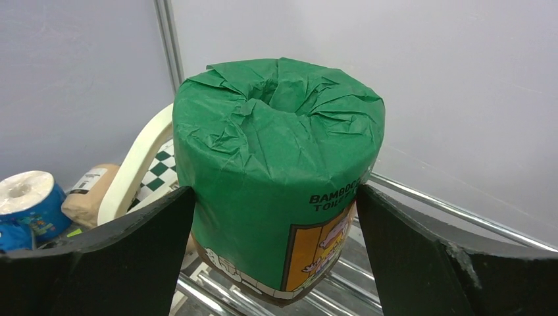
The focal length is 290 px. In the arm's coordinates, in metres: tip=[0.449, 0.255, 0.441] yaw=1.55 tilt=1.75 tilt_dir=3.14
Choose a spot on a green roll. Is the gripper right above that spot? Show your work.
Green roll: pixel (278, 120)
Spot straight below the gripper: (275, 191)
Gap right in the image: about -0.002 m
Gap up in the image: about 0.005 m
Image right, in the arm's axes = (cos(yaw), sin(yaw)) = (cos(1.55), sin(1.55)) = (0.021, 1.000)
Image up, in the arm's axes = (-sin(yaw), cos(yaw)) = (-1.000, 0.021)
Move = gap right * image right + gap up * image up = -0.002 * (0.021, 1.000) + 0.005 * (-1.000, 0.021) = (-0.005, -0.002) m
New position = tip + move = (0.449, 0.255) + (-0.005, -0.002) = (0.444, 0.253) m
Distance to move = sqrt((-0.005)^2 + (-0.002)^2) = 0.005 m
Lined up (within 0.02 m)? 0.005 < 0.02, so yes
